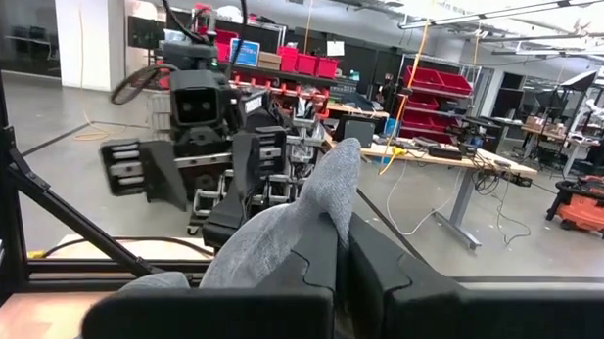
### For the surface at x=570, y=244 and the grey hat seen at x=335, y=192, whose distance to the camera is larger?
surface at x=570, y=244

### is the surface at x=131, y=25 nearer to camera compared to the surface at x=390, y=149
no

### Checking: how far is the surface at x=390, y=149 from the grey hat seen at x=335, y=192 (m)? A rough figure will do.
2.4

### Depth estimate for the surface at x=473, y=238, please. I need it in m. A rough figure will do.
2.8

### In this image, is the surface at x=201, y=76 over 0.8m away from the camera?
no

